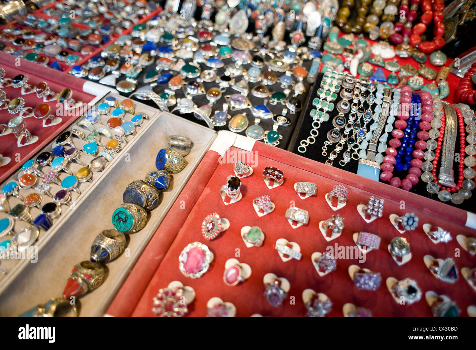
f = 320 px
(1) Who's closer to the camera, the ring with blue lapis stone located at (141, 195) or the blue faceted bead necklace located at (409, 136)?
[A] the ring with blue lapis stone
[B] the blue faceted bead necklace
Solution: A
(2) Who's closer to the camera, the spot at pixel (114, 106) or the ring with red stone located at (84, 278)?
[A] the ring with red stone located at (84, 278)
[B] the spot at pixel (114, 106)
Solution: A
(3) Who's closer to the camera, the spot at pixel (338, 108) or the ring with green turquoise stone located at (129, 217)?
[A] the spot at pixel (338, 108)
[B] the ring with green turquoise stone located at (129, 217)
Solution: B
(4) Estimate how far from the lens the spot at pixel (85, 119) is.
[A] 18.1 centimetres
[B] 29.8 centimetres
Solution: B
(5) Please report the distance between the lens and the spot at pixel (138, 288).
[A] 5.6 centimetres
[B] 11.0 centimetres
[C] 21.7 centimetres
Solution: C
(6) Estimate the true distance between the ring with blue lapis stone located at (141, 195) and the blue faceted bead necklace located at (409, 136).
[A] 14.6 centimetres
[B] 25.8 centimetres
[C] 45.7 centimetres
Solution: B
